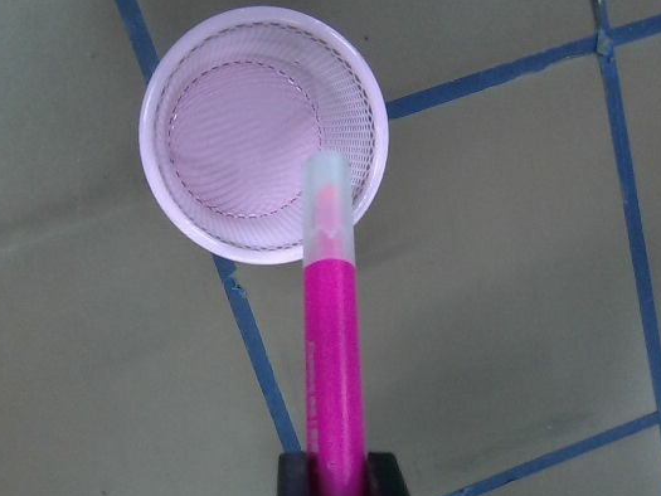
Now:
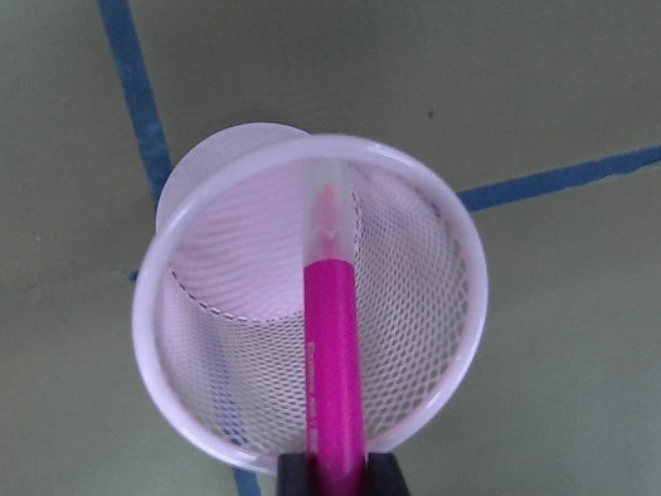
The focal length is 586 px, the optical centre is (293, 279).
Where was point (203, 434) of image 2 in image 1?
[198, 231]
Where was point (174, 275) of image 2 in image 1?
[181, 179]
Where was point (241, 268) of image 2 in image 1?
[232, 171]
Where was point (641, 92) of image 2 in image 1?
[538, 3]
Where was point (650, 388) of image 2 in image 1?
[599, 259]
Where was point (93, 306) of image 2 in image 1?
[123, 212]
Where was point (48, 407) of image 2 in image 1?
[95, 298]
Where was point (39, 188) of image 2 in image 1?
[76, 120]
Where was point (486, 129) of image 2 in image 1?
[414, 44]
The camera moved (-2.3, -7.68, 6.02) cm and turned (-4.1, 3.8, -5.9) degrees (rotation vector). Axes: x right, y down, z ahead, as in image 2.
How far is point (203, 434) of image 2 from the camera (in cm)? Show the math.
Same point in image 1: (198, 231)
Lens distortion: small
Without the rotation = (198, 231) rotated by (4.1, -3.8, 5.9) degrees = (164, 176)
Shift in y = 176 - 434 = -258 px
Pixels from centre = 176 - 279 = -103 px
Depth = (focal length * move down - pixels from centre * move ahead) / shift = (586 * (-7.68) - (-103) * 6.02) / (-258) = (-4500.48 - (-620.06)) / (-258) = -3880.42 / (-258) = 15.0 cm
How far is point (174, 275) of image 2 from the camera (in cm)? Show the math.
Same point in image 1: (181, 179)
Lens distortion: small
Without the rotation = (181, 179) rotated by (4.1, -3.8, 5.9) degrees = (152, 120)
Shift in y = 120 - 275 = -155 px
Pixels from centre = 120 - 279 = -159 px
Depth = (focal length * move down - pixels from centre * move ahead) / shift = (586 * (-7.68) - (-159) * 6.02) / (-155) = (-4500.48 - (-957.18)) / (-155) = -3543.3 / (-155) = 22.9 cm
